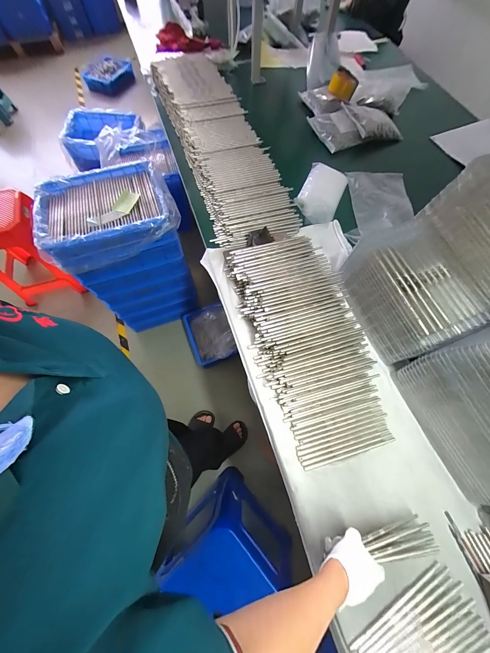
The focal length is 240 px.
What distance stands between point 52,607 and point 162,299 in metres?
1.14

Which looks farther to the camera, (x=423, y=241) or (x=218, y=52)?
(x=218, y=52)

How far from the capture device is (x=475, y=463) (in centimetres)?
45.6

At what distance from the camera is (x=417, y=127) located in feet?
3.07

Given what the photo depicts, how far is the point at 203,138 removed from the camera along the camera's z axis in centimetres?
81.8

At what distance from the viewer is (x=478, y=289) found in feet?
1.66

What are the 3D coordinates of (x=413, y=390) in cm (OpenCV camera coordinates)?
(37.1, 14.0, 53.9)

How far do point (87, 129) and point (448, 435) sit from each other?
2.21 meters

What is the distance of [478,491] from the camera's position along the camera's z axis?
0.46 meters

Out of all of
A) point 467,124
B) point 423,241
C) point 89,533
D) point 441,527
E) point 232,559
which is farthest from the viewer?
point 467,124

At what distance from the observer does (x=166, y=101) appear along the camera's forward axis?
3.088 ft

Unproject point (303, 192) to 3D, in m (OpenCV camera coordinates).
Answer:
(0.189, -0.435, 0.790)

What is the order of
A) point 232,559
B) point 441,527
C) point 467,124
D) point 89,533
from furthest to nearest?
point 467,124 → point 232,559 → point 441,527 → point 89,533

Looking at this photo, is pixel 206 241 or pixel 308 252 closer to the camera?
pixel 308 252

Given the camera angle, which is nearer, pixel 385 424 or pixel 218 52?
pixel 385 424

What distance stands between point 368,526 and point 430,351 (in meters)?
0.36

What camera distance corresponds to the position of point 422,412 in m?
0.53

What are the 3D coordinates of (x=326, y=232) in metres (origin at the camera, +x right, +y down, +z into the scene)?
(0.251, -0.289, 0.753)

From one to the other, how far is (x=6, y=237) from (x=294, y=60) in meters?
1.57

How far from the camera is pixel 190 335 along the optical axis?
1.28m

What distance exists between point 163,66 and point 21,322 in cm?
120.1

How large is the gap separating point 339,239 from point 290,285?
0.28 meters

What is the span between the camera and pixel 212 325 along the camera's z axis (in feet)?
4.10
